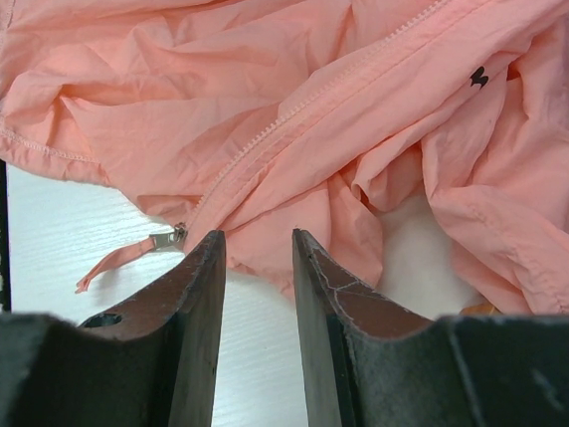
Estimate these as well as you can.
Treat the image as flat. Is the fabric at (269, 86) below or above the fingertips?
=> Above.
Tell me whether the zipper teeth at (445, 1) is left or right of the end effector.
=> Right.
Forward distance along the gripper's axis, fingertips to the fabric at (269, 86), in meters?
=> About 0.173 m.
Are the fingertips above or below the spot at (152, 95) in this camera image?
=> Below.
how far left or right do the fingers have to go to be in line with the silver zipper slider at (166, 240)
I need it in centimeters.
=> Left by 6.2 cm.
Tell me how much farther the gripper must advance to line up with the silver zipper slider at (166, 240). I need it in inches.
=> About 2.9 in.
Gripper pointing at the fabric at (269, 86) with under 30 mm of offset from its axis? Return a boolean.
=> False
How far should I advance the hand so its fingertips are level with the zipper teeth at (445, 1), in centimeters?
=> About 14.1 cm.
